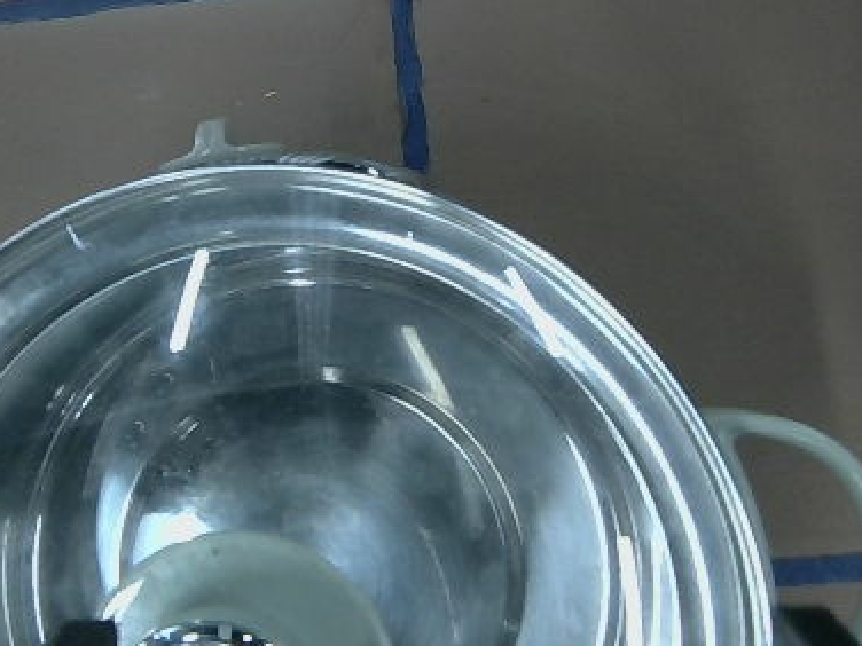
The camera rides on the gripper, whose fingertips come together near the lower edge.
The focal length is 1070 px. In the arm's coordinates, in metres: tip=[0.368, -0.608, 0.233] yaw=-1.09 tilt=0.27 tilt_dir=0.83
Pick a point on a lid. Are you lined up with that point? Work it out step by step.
Lid: at (315, 383)
Where the gripper would land: (454, 511)
Error right in the image ~ -0.044 m
Error up in the image ~ 0.042 m
Image right, in the arm's axes = (cos(yaw), sin(yaw)) = (cos(-1.09), sin(-1.09)) = (0.462, -0.887)
Image up, in the arm's axes = (-sin(yaw), cos(yaw)) = (0.887, 0.462)
Move = error right * image right + error up * image up = -0.044 * (0.462, -0.887) + 0.042 * (0.887, 0.462) = (0.017, 0.058) m
Target = tip + move = (0.368, -0.608) + (0.017, 0.058) = (0.385, -0.550) m
Length of the move = sqrt(0.017**2 + 0.058**2) = 0.060 m
Lined up (within 0.02 m)? 0.060 >= 0.02, so no
